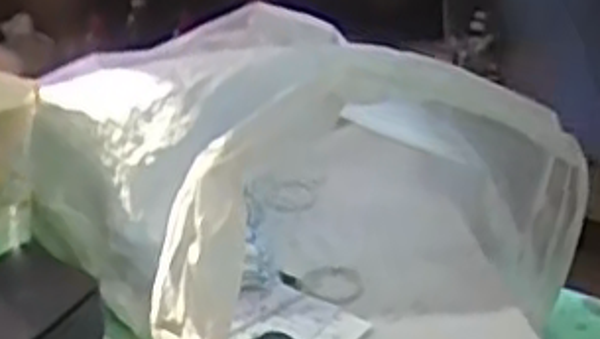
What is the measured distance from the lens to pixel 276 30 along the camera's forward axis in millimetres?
914

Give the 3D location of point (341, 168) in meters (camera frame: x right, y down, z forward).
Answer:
(0.031, -0.001, 0.854)

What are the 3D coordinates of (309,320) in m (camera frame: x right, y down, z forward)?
(0.007, 0.101, 0.757)

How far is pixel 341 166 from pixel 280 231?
7.1cm

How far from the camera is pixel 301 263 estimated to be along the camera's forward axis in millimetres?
871

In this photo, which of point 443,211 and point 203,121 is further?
point 443,211

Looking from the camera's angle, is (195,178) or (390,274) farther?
(390,274)

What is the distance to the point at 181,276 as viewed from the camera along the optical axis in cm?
67.4

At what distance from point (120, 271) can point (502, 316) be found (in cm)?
25.5

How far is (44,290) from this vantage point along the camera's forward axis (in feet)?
2.102

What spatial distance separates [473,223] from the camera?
0.839 metres

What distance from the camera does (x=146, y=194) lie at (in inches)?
27.47

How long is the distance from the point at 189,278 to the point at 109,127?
11.9cm

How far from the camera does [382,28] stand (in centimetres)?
164.7

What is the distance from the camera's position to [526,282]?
79.9 centimetres

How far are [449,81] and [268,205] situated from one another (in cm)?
24.3

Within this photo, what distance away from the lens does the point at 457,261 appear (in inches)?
32.17

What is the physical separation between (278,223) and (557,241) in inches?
8.74

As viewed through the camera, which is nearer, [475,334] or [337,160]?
[475,334]

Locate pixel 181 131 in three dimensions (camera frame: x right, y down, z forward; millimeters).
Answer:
(-72, -23, 690)

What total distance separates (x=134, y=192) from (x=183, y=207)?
3.8 centimetres
